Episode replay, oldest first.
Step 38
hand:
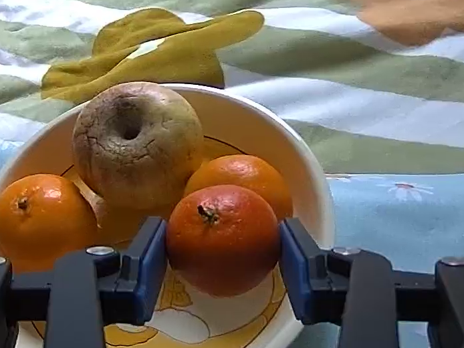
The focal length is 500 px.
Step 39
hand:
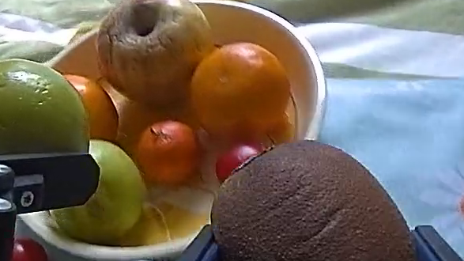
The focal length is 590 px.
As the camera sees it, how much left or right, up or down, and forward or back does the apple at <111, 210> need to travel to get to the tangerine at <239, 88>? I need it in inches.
right 2.4 inches; up 2.5 inches; forward 1.4 inches
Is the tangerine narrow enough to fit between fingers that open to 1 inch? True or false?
false
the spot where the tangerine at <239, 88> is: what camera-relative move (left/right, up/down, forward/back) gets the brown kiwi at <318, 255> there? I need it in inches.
left 1.7 inches; up 1.5 inches; forward 8.0 inches
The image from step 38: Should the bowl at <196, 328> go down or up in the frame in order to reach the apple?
up
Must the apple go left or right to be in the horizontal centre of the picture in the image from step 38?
right
